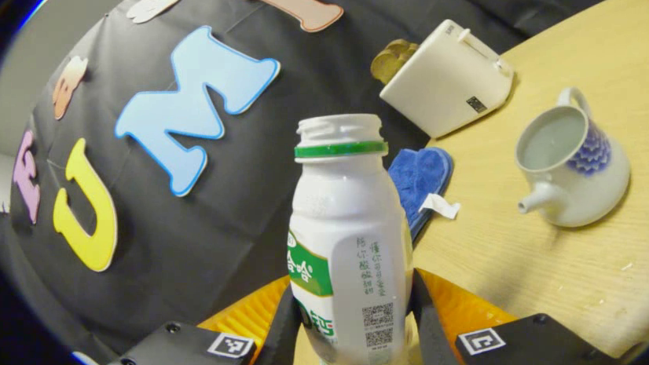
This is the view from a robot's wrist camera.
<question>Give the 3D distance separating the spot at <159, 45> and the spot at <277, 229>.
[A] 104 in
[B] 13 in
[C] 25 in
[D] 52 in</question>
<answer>C</answer>
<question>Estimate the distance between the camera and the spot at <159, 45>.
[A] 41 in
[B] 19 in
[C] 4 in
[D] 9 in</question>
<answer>B</answer>
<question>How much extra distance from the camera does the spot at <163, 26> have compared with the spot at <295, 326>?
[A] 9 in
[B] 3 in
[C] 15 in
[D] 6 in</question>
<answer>C</answer>
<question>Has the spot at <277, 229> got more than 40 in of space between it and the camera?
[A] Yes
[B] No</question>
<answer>B</answer>
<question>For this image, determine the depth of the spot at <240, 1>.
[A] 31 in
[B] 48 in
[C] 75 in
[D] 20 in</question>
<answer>D</answer>
